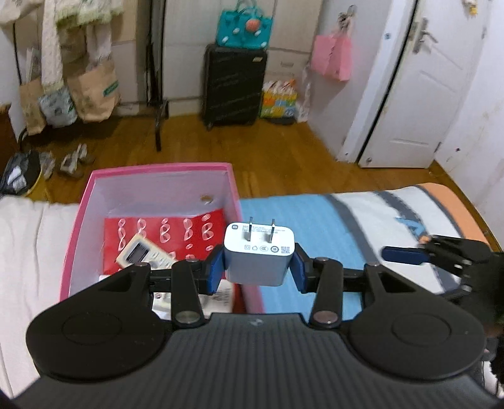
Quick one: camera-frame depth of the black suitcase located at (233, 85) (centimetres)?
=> Depth: 129.0 cm.
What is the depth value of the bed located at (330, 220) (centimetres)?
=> 43.7 cm.
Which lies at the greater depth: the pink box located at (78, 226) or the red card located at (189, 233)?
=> The red card lies farther out.
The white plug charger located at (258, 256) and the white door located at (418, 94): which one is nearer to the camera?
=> Should be the white plug charger.
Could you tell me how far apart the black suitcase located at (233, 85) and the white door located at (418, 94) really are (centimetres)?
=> Roughly 114.0 cm in a straight line.
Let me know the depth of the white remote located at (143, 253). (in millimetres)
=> That's 299 mm.
